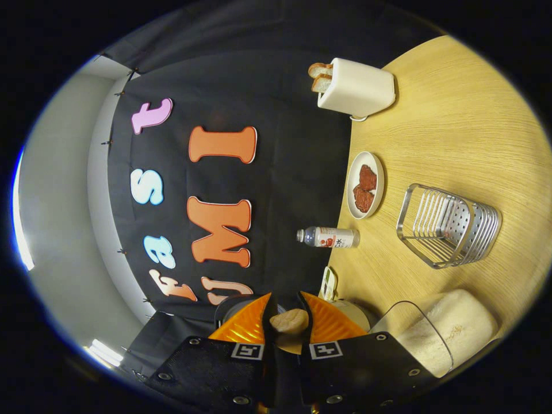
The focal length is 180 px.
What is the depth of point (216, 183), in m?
0.717
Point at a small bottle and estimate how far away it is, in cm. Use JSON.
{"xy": [329, 237], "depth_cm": 51.9}
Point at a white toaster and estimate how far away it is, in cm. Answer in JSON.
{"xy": [357, 89], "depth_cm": 28.3}
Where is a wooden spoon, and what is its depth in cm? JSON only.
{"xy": [288, 322], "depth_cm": 9.3}
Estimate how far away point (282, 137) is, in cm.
66.3
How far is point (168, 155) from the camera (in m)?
0.672
